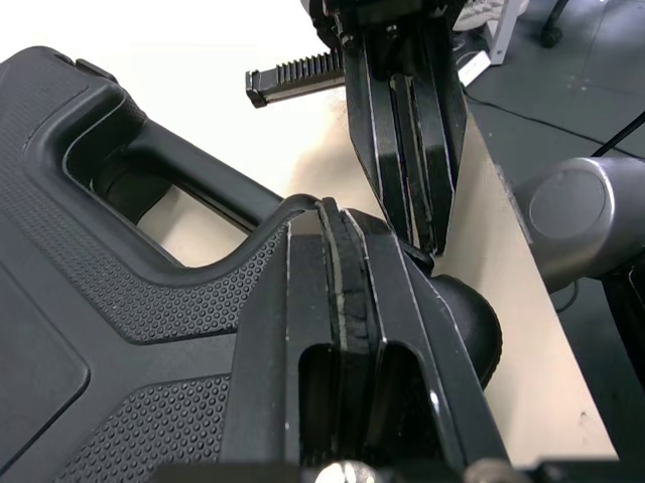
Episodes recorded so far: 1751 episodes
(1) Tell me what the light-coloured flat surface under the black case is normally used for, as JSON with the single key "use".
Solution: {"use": "supporting objects while working"}
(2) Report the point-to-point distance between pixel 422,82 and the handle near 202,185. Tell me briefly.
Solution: It comes to 91 mm.
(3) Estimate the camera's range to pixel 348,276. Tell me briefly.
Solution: 67 mm, roughly.
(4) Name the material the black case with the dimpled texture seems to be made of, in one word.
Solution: Plastic
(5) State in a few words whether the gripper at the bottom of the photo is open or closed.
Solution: Closed, or nearly so
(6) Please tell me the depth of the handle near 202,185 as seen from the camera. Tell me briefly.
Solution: That's 157 mm.
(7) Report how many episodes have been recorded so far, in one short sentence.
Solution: So far, 1751 episodes have been recorded.
